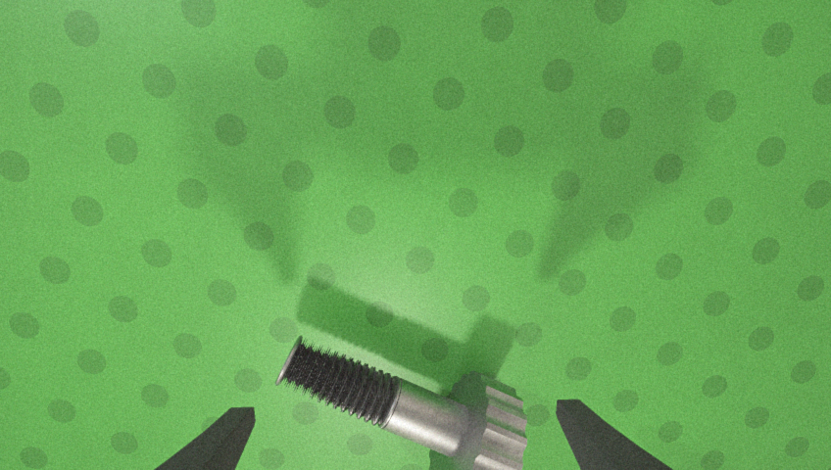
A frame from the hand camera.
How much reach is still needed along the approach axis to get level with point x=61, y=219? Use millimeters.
About 38 millimeters.
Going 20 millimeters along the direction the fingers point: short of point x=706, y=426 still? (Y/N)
Y.
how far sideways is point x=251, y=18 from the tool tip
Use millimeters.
45 millimeters to the left.
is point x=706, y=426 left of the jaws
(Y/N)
N.
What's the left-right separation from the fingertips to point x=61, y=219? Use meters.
0.111 meters to the left.
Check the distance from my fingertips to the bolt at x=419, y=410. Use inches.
About 0.7 inches.
